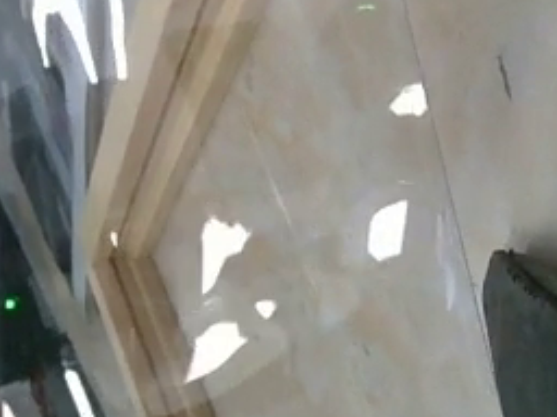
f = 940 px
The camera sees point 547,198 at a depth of 14 cm.
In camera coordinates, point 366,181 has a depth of 18 cm.
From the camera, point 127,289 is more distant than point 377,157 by 16 cm.
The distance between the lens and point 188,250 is 30 cm.
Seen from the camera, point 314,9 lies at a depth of 18 cm.
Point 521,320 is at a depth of 13 cm.
